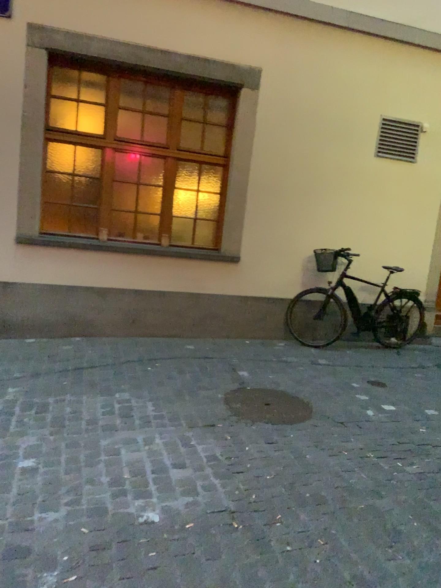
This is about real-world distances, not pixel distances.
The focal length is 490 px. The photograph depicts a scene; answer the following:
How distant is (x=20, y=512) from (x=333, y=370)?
3399mm

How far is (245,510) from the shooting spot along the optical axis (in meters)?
2.40

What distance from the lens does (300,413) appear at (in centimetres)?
376

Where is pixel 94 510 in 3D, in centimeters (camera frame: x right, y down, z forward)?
(-60, 106, 232)

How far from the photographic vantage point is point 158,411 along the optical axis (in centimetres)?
360

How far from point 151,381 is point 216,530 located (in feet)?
6.80

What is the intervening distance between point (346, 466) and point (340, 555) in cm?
88

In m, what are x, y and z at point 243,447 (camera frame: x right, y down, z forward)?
(0.15, 1.02, 3.11)

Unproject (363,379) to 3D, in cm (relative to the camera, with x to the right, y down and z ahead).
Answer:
(139, 89, 475)

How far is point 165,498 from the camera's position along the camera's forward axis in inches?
96.9

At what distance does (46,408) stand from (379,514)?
2297mm

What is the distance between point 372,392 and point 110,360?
95.2 inches

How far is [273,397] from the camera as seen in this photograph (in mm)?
4066

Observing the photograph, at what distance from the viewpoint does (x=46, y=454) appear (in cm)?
283

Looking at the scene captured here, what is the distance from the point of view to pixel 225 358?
196 inches

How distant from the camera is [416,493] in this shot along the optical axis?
2.67 metres

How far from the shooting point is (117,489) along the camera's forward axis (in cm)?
252
